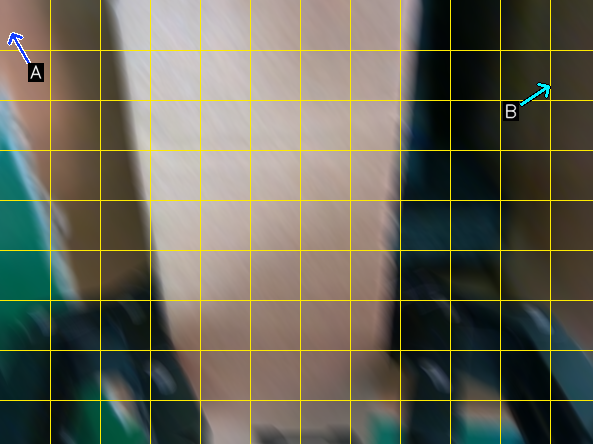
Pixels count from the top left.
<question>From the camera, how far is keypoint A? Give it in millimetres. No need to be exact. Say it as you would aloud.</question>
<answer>One hundred ninety-eight millimetres.</answer>
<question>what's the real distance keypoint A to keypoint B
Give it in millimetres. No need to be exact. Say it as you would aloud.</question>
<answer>Two hundred ninety millimetres.</answer>
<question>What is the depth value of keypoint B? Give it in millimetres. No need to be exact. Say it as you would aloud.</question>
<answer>Two hundred seventy-eight millimetres.</answer>
